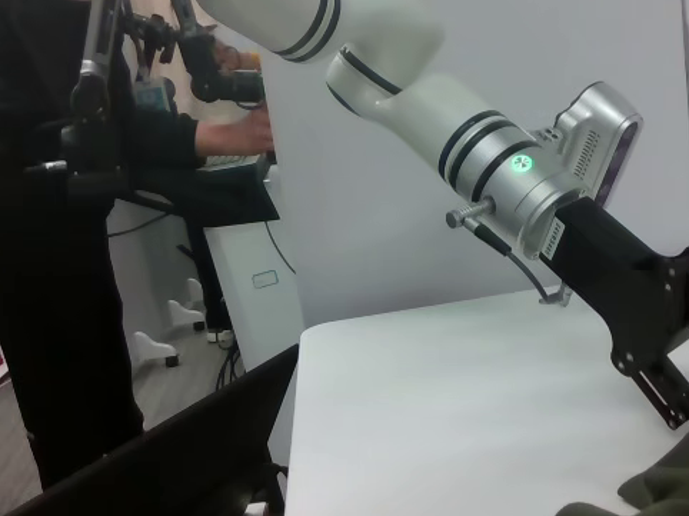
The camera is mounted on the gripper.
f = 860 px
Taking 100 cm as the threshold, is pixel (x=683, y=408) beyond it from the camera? no
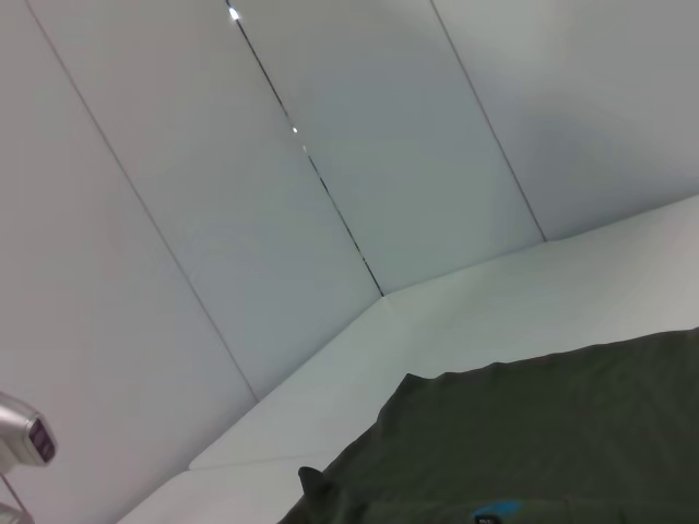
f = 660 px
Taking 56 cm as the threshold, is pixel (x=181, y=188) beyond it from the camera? yes
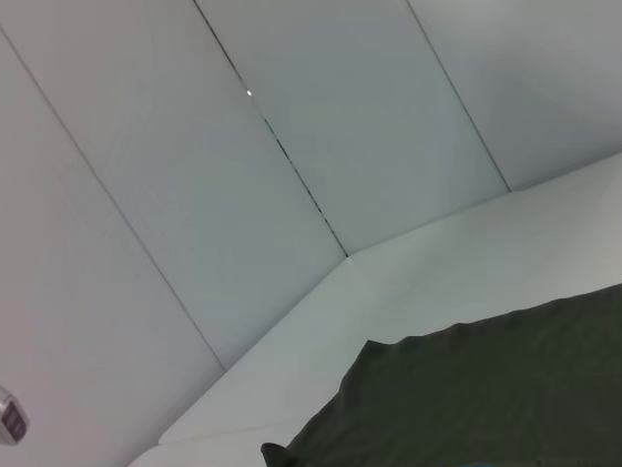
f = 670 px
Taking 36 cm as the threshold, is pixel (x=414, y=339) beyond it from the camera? yes
